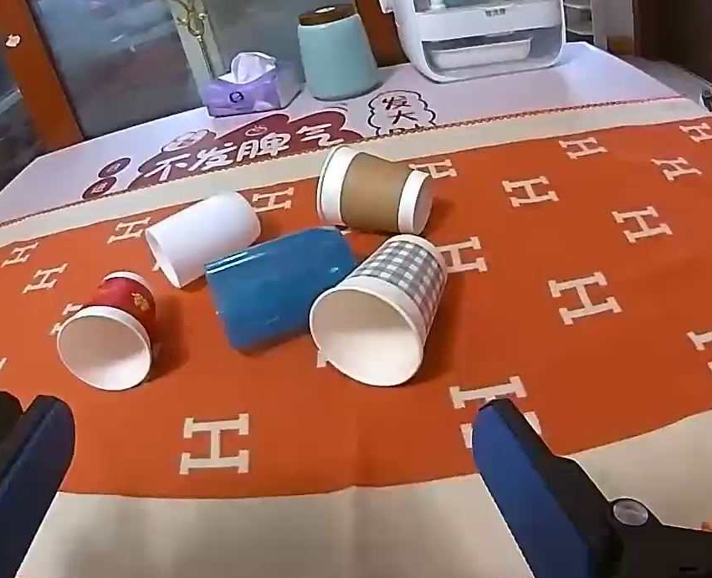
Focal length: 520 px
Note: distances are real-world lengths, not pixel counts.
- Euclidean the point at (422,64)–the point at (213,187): 38 cm.
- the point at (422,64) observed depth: 73 cm.
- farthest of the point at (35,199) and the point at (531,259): The point at (35,199).
